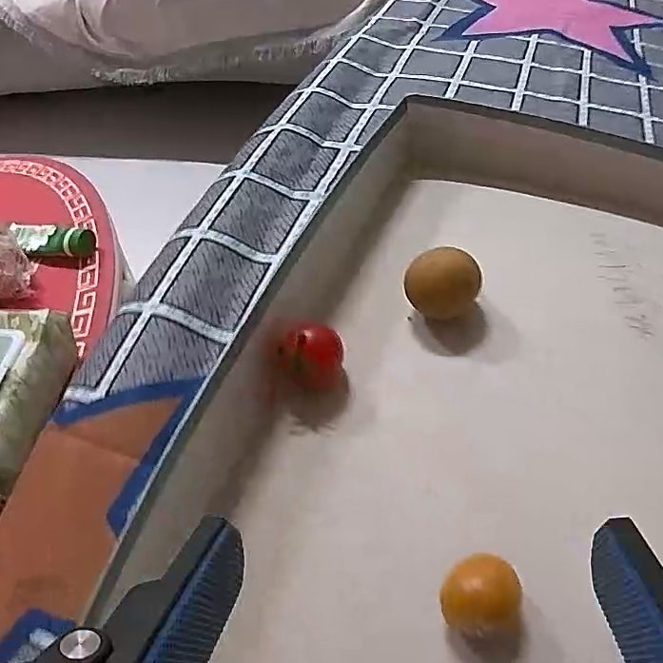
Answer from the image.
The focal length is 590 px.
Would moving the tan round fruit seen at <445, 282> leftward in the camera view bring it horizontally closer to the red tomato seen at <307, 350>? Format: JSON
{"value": "yes"}

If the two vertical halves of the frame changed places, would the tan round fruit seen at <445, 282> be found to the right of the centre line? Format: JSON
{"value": "no"}

